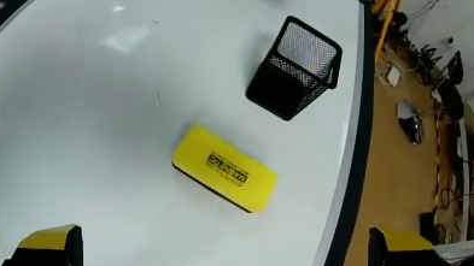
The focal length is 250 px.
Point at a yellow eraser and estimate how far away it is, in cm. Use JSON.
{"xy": [204, 157], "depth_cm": 25.8}
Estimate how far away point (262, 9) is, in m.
0.419
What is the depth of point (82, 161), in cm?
24.5
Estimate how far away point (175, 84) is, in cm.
31.2
